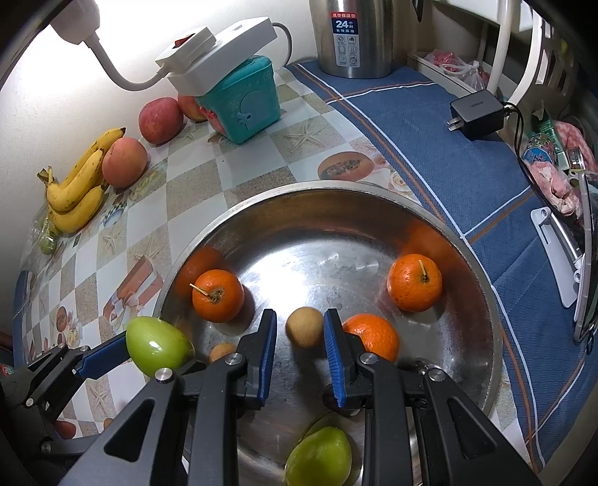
Next: the spot at pixel column 381, row 217 or the spot at pixel column 272, row 318, which is closer to the camera? Answer in a sentence. The spot at pixel column 272, row 318 is closest.
Which is closer to where the photo was taken from, the spot at pixel column 207, row 388 or the spot at pixel column 319, row 372? Answer in a sentence. The spot at pixel column 207, row 388 is closer.
How much depth separates the spot at pixel column 231, row 255 from the spot at pixel column 221, row 121? Tell me briefly. Roughly 3.6cm farther from the camera.
